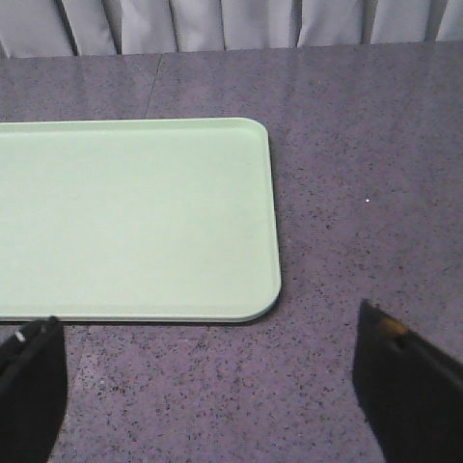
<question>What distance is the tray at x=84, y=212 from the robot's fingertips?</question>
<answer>Approx. 13.3 in</answer>
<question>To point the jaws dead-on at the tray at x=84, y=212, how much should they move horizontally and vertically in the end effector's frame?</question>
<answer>4.3 in to the left, 3.0 in down</answer>
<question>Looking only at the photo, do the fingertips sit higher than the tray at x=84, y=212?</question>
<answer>No</answer>
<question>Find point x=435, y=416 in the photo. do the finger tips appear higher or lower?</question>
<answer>Higher</answer>
